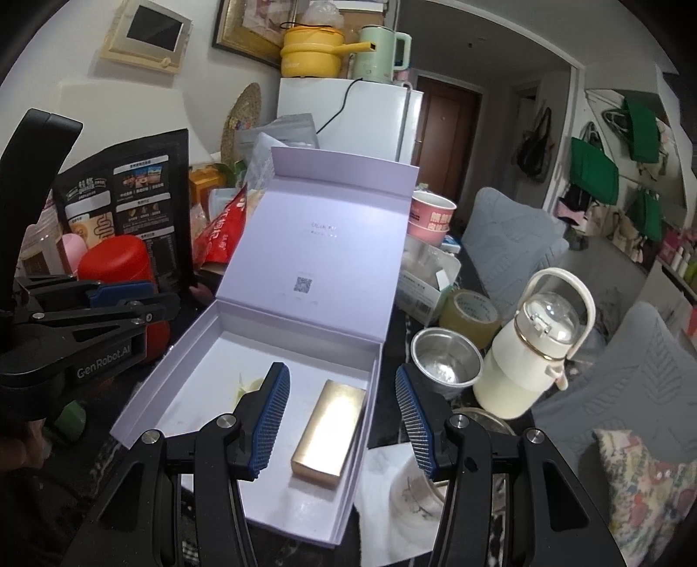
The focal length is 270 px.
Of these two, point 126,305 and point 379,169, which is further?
point 379,169

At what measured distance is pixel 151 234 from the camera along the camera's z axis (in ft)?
0.977

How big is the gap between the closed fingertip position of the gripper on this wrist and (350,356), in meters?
0.196

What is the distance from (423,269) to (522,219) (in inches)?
15.96

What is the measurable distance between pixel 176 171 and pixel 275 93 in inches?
34.88

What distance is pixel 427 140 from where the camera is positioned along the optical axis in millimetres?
3053

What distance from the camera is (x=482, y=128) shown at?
2610mm

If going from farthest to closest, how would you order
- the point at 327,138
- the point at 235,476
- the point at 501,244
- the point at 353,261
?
the point at 327,138 → the point at 501,244 → the point at 353,261 → the point at 235,476

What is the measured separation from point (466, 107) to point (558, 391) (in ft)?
12.187

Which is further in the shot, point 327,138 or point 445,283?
point 327,138

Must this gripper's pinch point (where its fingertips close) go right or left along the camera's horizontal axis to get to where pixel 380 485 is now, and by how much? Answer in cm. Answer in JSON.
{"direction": "right", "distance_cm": 3.6}

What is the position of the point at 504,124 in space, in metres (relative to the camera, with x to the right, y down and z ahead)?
(1.795, -1.925, 2.114)

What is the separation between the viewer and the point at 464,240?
0.771 m

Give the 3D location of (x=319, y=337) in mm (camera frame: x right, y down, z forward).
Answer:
(-27, 48, 317)

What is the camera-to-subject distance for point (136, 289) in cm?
15.1

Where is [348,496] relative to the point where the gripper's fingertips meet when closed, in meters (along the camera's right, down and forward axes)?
(0.004, 0.125, 0.046)

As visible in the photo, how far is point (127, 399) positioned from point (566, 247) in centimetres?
73.3

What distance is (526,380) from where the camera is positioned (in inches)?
9.10

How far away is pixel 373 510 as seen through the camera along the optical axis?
192mm

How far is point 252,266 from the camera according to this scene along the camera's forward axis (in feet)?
1.103

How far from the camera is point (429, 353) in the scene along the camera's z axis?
34.5 cm

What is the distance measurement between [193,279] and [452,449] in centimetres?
41.8

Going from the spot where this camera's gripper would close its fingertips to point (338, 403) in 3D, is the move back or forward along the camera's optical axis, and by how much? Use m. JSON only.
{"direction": "forward", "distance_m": 0.120}

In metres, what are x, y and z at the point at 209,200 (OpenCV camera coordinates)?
(-0.269, -0.195, 0.469)

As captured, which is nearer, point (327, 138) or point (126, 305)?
point (126, 305)

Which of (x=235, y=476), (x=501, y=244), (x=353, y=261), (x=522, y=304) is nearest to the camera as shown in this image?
(x=235, y=476)

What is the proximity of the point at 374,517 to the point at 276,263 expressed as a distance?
31.1 cm
